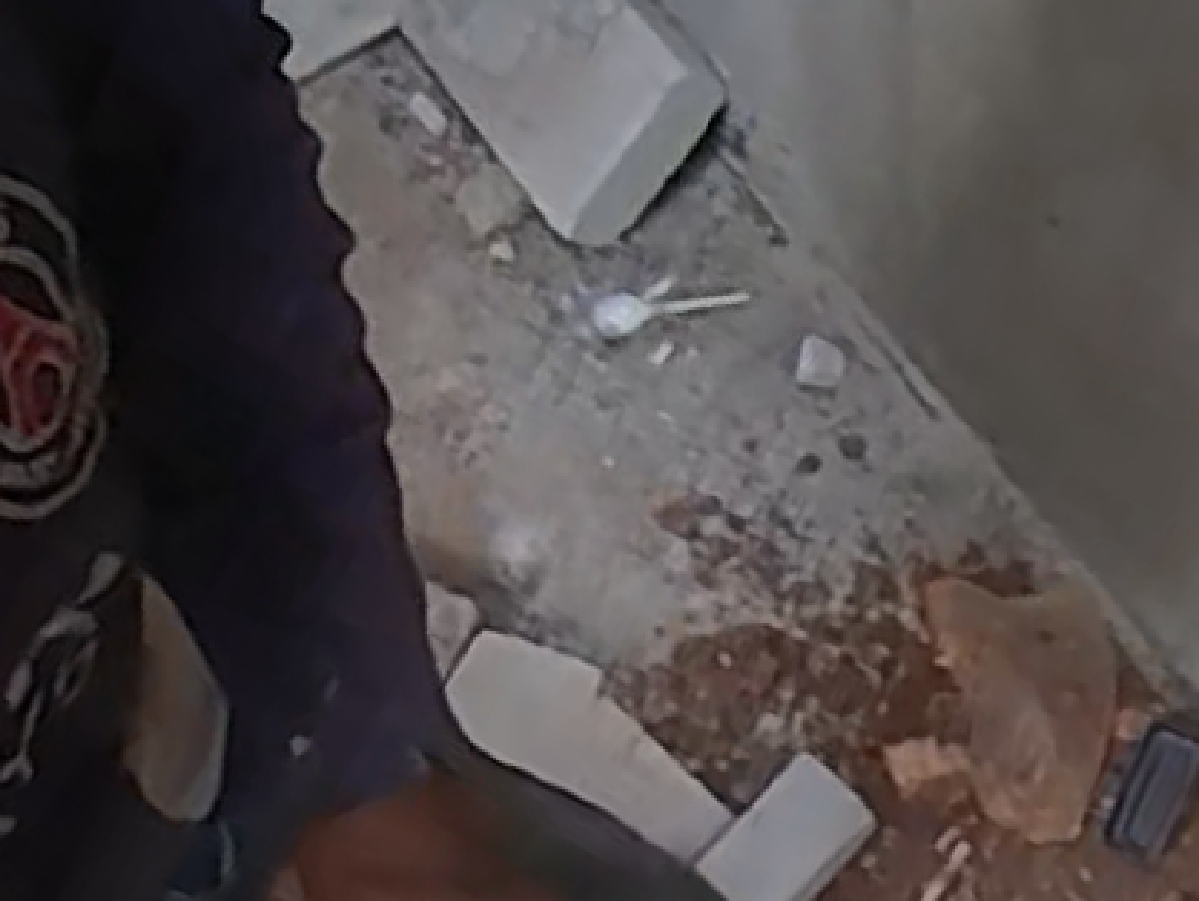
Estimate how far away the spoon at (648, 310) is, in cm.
168.3
